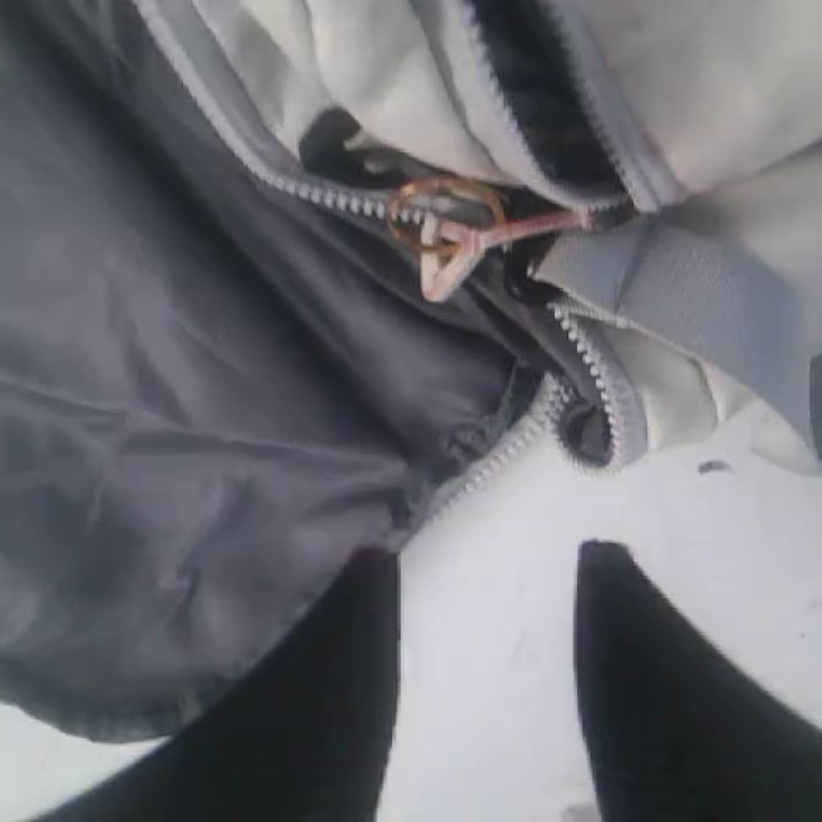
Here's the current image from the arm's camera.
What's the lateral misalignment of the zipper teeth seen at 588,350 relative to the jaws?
Right by 26 millimetres.
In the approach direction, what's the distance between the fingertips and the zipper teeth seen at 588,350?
91 millimetres.
